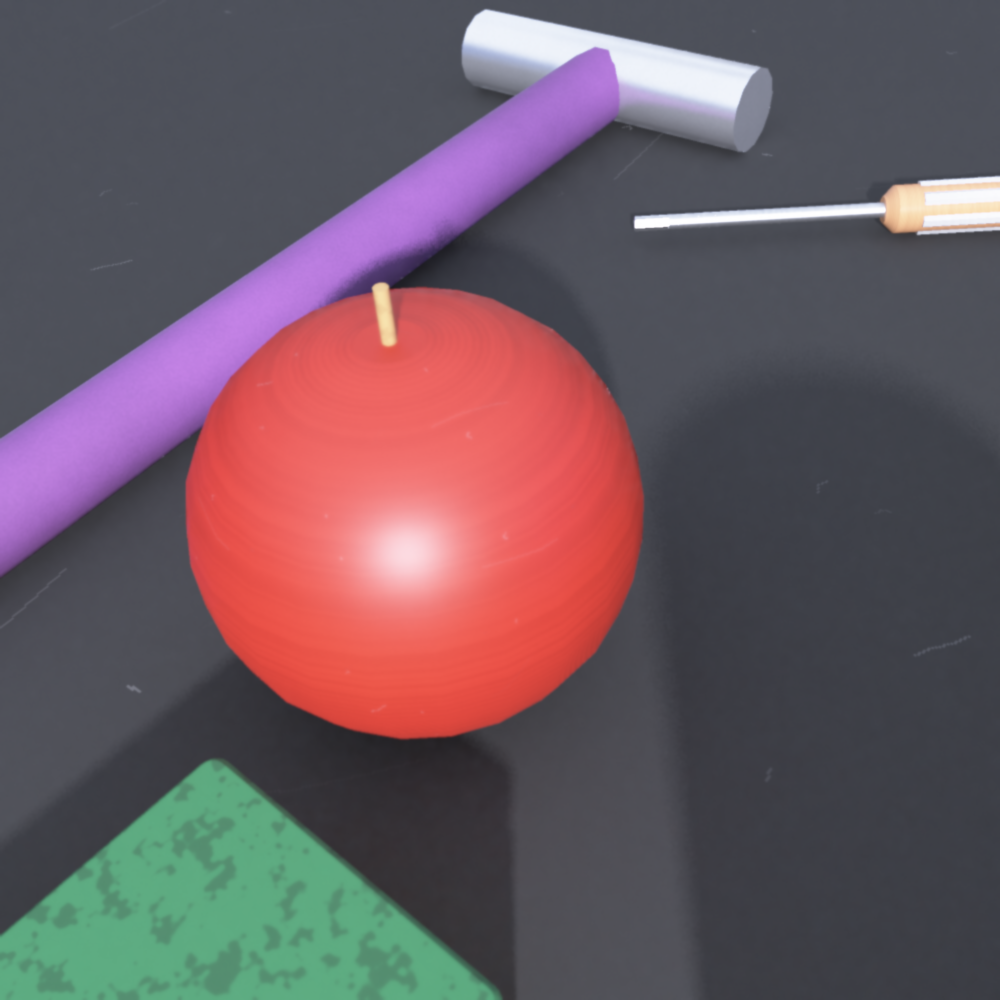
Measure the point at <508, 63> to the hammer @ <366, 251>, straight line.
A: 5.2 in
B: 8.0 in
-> A: 5.2 in
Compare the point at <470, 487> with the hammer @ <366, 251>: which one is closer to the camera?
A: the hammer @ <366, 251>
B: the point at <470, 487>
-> B: the point at <470, 487>
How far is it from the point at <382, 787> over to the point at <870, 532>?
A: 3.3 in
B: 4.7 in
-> B: 4.7 in
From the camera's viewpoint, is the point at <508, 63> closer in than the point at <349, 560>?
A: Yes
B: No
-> B: No
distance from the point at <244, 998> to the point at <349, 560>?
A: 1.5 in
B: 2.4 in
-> B: 2.4 in
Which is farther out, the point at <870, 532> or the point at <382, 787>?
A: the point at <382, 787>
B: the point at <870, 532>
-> B: the point at <870, 532>
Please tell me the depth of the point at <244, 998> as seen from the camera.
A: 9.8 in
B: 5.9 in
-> B: 5.9 in
